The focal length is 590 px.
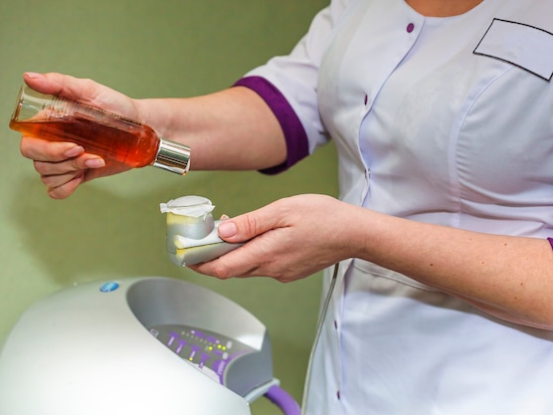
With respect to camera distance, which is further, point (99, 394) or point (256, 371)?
point (256, 371)

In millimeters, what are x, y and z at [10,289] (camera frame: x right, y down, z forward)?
(-484, 148, 1071)

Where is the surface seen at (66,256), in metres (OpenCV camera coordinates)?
(-0.40, 0.09, 1.13)

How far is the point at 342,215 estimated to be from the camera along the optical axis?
739 millimetres

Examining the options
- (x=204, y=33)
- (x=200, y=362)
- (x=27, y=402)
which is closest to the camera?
(x=27, y=402)

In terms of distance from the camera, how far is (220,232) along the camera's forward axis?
0.70 meters

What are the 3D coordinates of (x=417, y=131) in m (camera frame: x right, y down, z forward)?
(0.18, -0.10, 0.79)

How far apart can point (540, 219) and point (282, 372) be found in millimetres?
935

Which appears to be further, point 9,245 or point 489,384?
point 9,245

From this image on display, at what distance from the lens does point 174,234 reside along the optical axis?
27.5 inches

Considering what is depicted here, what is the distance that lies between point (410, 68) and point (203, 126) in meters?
0.33

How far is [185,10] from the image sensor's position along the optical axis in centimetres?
120

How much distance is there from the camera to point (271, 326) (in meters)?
1.51

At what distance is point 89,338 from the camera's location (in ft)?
2.58

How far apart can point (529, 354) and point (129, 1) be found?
2.96 feet

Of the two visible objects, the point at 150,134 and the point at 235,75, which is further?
the point at 235,75

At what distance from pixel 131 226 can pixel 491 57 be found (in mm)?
765

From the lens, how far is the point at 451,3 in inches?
33.0

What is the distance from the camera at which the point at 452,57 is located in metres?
0.79

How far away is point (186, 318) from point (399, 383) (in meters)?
0.38

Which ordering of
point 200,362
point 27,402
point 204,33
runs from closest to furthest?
point 27,402 < point 200,362 < point 204,33

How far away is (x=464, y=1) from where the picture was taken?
83 cm

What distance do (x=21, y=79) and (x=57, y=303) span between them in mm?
406
